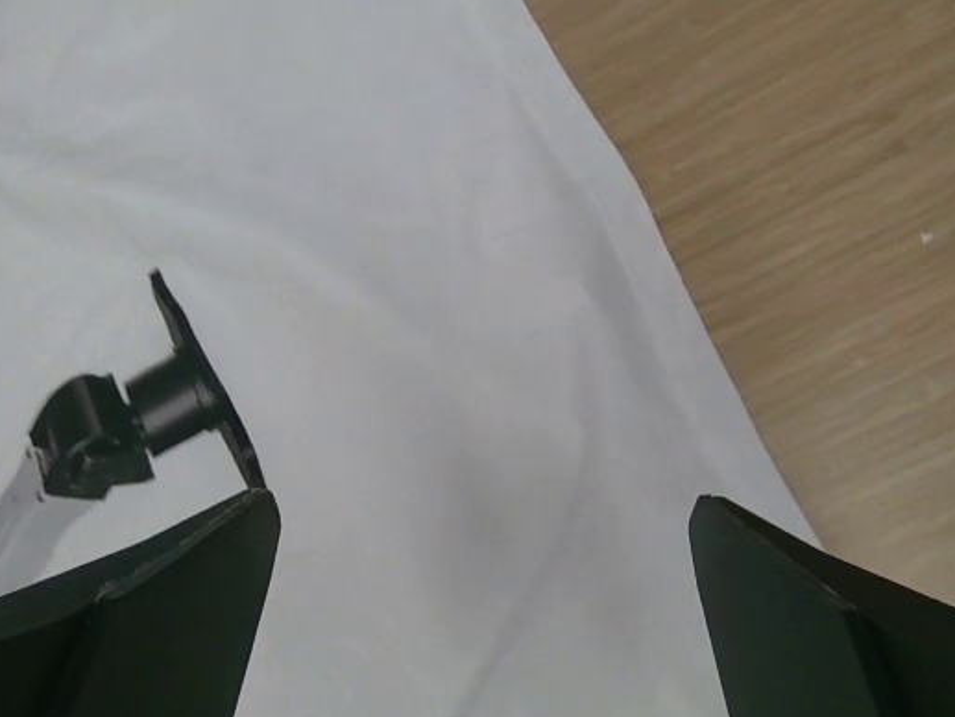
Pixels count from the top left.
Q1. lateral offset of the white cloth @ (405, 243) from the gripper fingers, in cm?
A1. Roughly 3.4 centimeters left.

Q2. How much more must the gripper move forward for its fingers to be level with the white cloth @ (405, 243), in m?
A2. Something like 0.170 meters.

